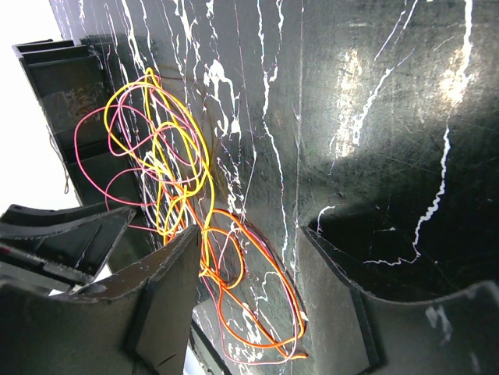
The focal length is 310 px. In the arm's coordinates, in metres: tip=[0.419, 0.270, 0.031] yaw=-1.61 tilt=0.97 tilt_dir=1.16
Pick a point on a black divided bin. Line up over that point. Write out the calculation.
Black divided bin: at (65, 74)
Where the gripper would land: (282, 214)
Gap right in the picture ≈ -0.330 m
Gap up in the picture ≈ 0.025 m
Picture right, in the arm's axes = (cos(yaw), sin(yaw)) = (cos(-1.61), sin(-1.61)) = (-0.039, -0.999)
Picture up, in the arm's axes = (-sin(yaw), cos(yaw)) = (0.999, -0.039)
Move = gap right * picture right + gap up * picture up = -0.330 * (-0.039, -0.999) + 0.025 * (0.999, -0.039) = (0.038, 0.329) m
Target = tip + move = (0.419, 0.270) + (0.038, 0.329) = (0.457, 0.599) m
Length of the move = sqrt(0.038^2 + 0.329^2) = 0.331 m
Lined up to begin with (within 0.02 m)? 0.331 >= 0.02, so no
